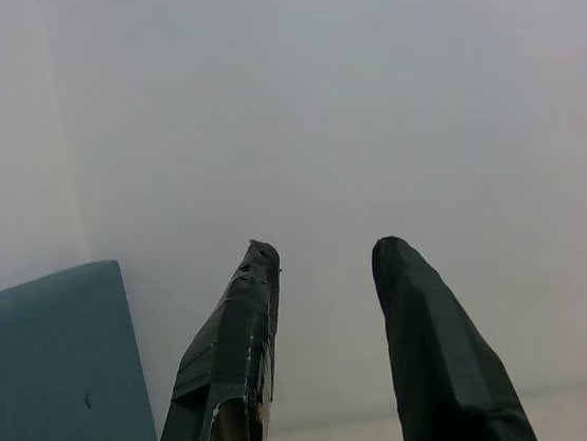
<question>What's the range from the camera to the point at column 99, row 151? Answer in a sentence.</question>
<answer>From the lens, the point at column 99, row 151 is about 81.3 centimeters away.</answer>
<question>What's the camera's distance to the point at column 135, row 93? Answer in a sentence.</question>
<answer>In camera coordinates, the point at column 135, row 93 has a depth of 81.2 centimeters.</answer>
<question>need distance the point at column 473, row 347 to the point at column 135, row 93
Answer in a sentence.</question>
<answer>The point at column 473, row 347 and the point at column 135, row 93 are 85.6 centimeters apart.</answer>
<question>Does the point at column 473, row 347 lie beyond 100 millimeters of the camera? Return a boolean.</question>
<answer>false</answer>
